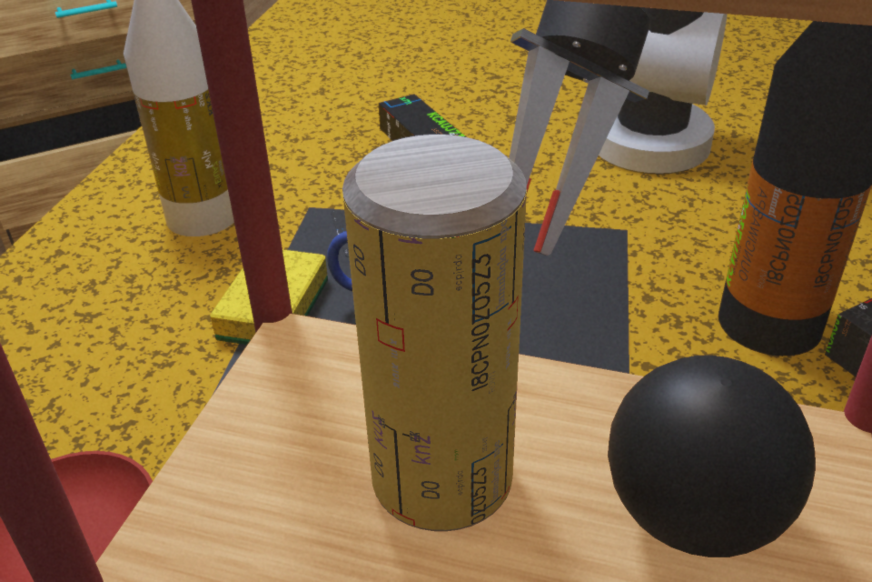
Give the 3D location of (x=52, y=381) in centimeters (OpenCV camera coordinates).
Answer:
(-32.1, 7.6, 73.3)

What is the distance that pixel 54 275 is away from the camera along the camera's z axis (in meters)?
0.85

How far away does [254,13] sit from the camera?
314.6 centimetres

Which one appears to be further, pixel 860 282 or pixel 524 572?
pixel 860 282

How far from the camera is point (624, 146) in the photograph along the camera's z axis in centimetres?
96.7

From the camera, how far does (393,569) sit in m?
0.30

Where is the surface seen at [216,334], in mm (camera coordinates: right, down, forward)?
(-191, 38, 762)

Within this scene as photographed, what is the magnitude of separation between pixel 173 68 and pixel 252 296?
465 mm

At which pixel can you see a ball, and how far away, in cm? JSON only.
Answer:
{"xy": [711, 456], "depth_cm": 26.4}

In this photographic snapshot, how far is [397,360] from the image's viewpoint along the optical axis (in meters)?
0.26

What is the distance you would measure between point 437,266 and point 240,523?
0.14 meters

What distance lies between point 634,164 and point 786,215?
1.065 ft

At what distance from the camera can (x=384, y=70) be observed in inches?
47.83

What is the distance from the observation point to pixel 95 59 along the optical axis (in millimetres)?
1810

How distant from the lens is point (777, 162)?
0.65 meters

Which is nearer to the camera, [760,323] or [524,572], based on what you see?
[524,572]

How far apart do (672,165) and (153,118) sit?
54.6 centimetres

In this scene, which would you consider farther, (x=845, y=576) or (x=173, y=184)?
(x=173, y=184)
